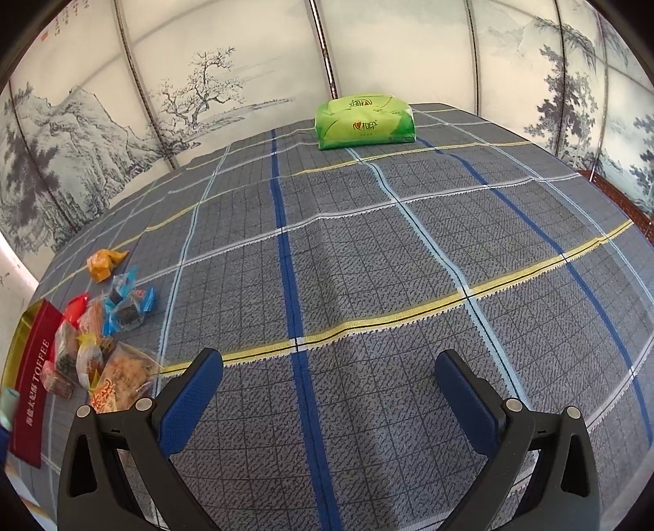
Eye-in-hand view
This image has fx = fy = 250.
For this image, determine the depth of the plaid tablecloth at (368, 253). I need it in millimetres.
172 millimetres
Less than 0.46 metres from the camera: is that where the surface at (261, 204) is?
Yes
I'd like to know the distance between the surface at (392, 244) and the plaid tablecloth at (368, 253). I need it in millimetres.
20 millimetres
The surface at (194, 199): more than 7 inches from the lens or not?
Yes
